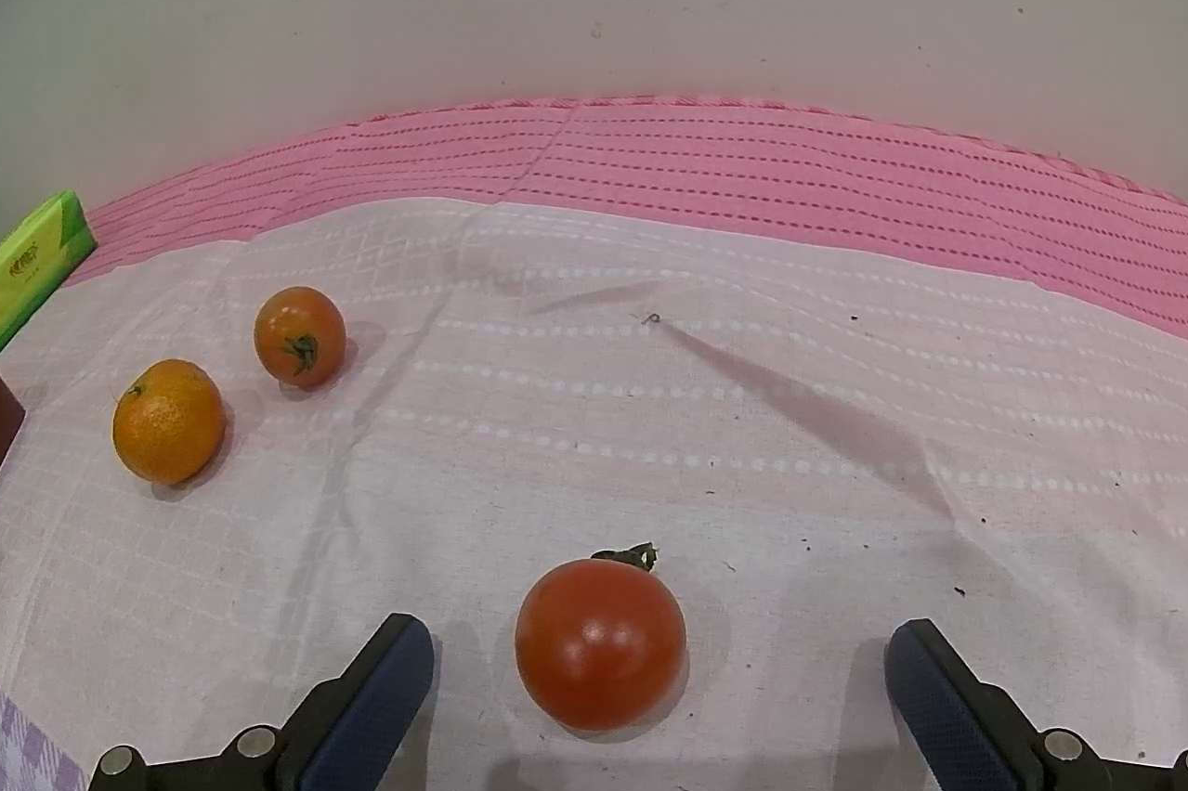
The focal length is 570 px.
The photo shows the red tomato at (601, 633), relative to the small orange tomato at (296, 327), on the right.
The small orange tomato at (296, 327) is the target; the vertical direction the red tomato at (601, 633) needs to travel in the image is up.
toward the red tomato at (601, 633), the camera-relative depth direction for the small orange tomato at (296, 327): closer
